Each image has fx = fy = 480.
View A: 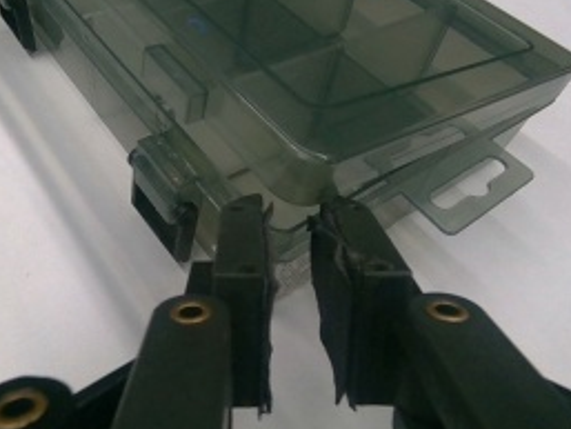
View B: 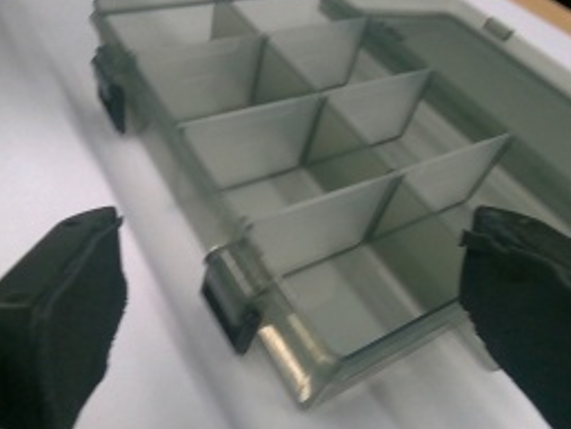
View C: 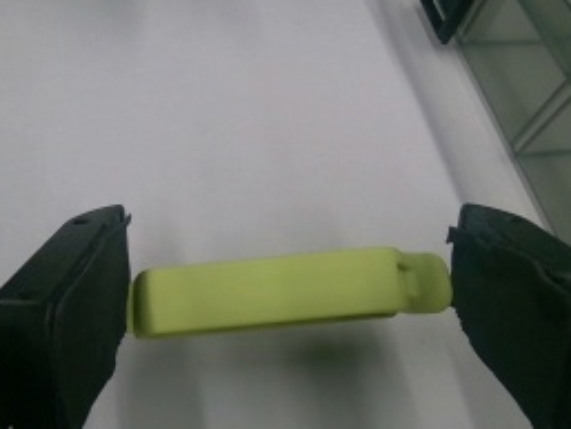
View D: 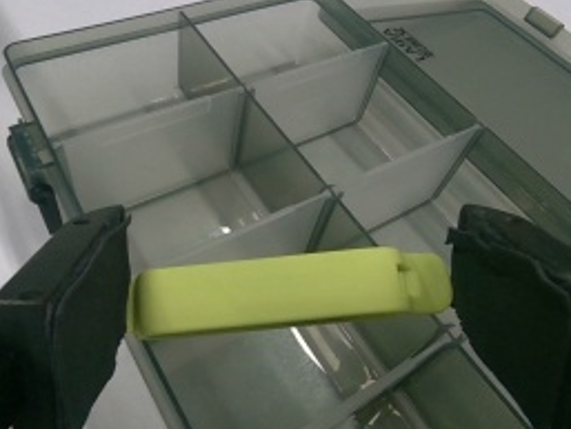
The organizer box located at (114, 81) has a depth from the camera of 181 mm.
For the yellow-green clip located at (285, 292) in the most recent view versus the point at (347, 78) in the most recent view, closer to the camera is the yellow-green clip located at (285, 292) in the most recent view.
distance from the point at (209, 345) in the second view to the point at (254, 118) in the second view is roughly 86 mm
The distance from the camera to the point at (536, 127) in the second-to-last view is 141 mm.
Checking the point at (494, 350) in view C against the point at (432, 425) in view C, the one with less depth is the point at (494, 350) in view C.
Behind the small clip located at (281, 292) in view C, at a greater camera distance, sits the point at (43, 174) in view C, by 46 mm.
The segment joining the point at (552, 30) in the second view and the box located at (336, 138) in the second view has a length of 282 mm.
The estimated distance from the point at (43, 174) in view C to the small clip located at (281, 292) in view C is 84 mm.
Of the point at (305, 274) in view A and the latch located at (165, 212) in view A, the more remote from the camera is the point at (305, 274) in view A.
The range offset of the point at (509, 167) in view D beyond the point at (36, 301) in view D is 104 mm.
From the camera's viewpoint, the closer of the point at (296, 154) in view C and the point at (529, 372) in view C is the point at (529, 372) in view C.
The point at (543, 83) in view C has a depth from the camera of 136 mm.
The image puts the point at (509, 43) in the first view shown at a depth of 174 mm.
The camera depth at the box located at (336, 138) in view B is 198 mm.
